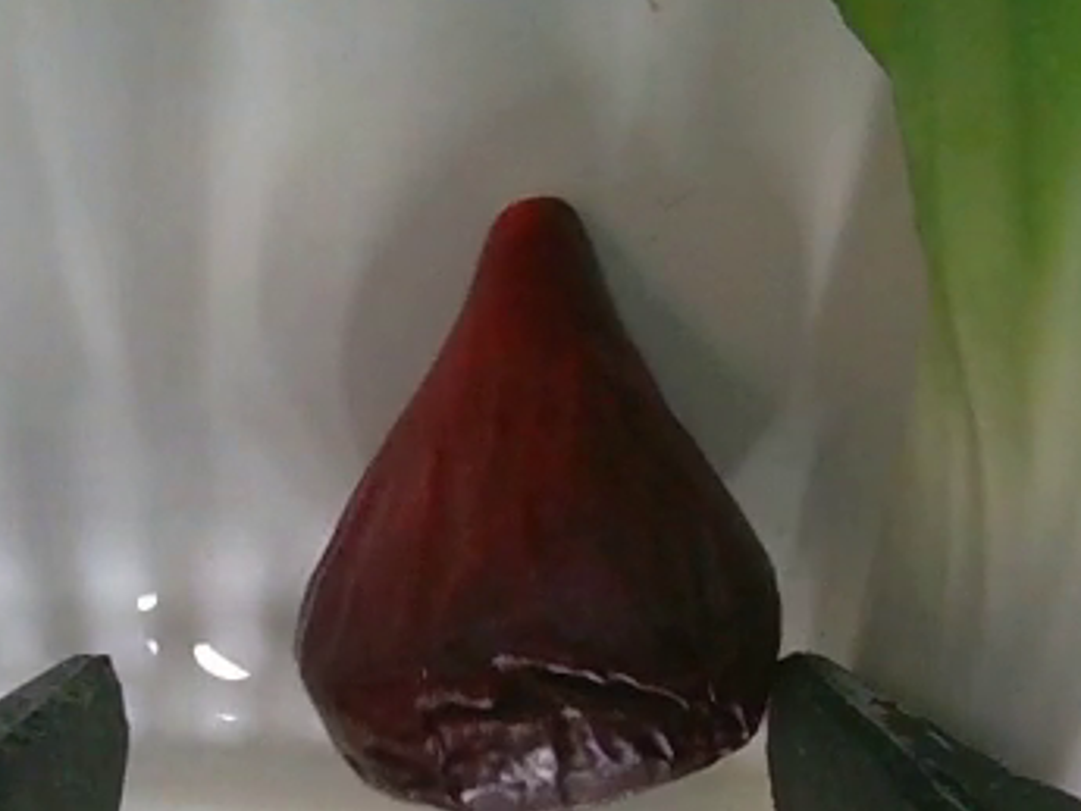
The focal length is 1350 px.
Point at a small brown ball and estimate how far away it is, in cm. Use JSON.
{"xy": [534, 565], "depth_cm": 12.6}
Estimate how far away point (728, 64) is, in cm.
13.7
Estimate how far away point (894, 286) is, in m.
0.145
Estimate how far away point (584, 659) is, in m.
0.125
